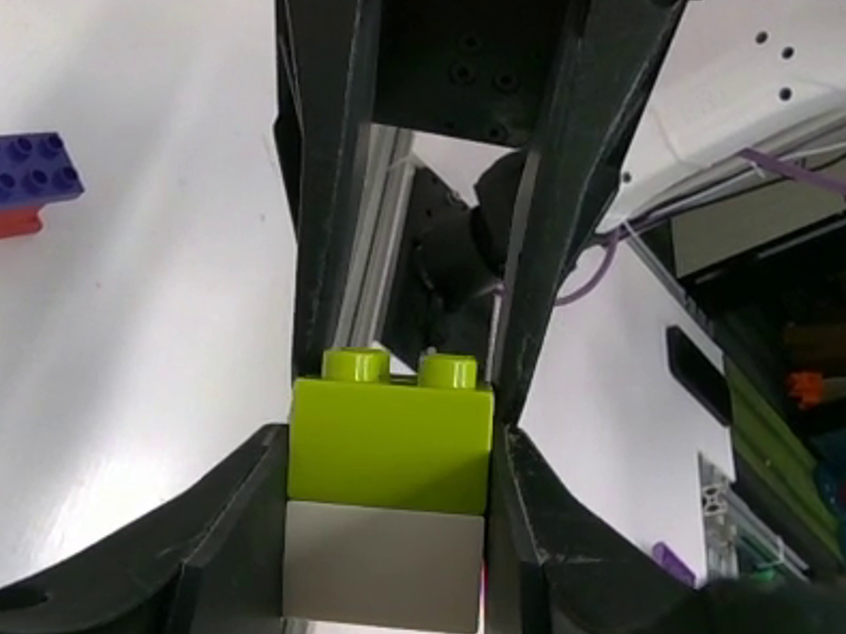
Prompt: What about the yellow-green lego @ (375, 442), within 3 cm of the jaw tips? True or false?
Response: true

